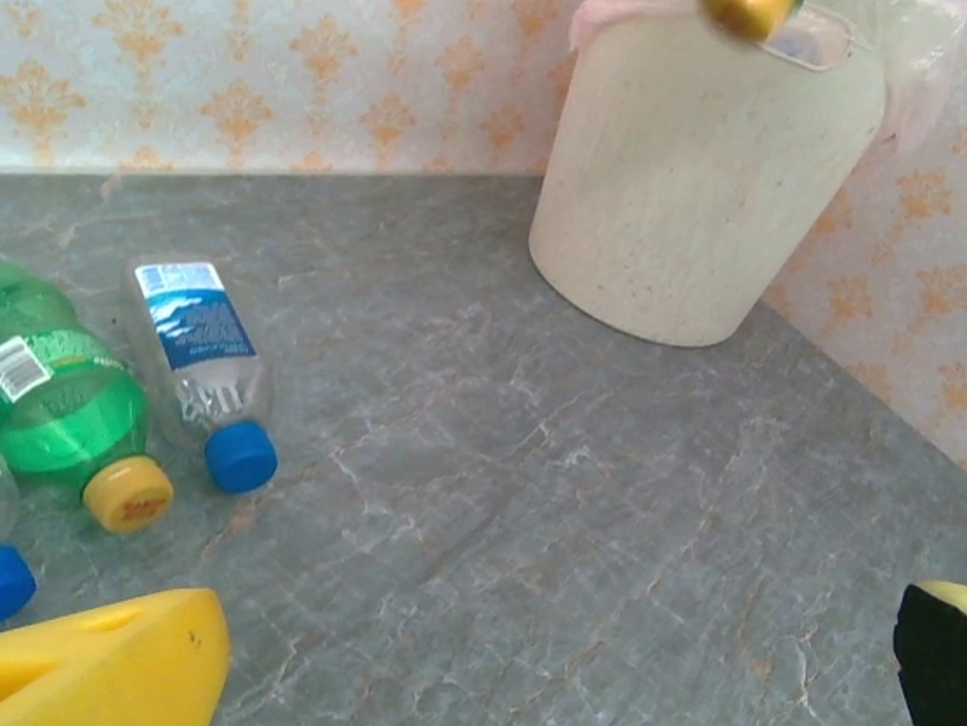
Operator: To push the orange cap located at column 129, row 494 off the nearer of the photo's left and right edges, which side of it do I poke, left or right? Format: JSON
Robot: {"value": "right"}
Operator: Which side of the green bottle located at column 72, row 402 needs a block so the blue cap located at column 240, row 455 can't slide sideways into it, left or right, from the camera's view? Format: JSON
Robot: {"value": "right"}
Operator: Would the claim 'the green bottle located at column 72, row 402 sits to the left of the blue cap located at column 240, row 455 from the camera's view' be a mistake? Format: JSON
Robot: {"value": "no"}
